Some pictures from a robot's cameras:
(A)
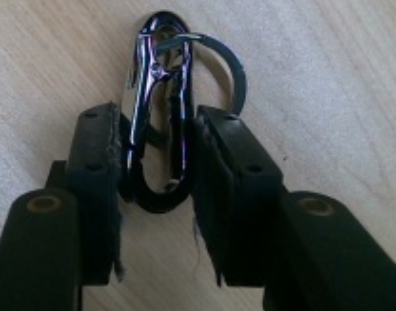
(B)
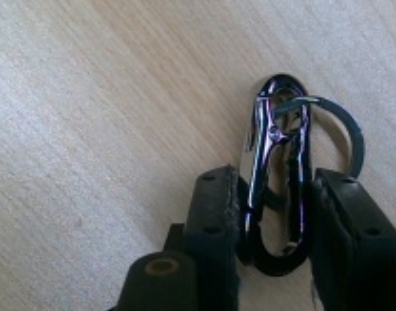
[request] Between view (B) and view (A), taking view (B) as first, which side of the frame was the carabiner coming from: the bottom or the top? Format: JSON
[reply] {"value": "the bottom"}
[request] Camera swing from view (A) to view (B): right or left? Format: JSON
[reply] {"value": "left"}
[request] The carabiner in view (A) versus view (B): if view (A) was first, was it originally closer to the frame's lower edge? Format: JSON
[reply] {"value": "no"}
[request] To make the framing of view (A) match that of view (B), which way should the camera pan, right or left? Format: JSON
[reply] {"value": "left"}
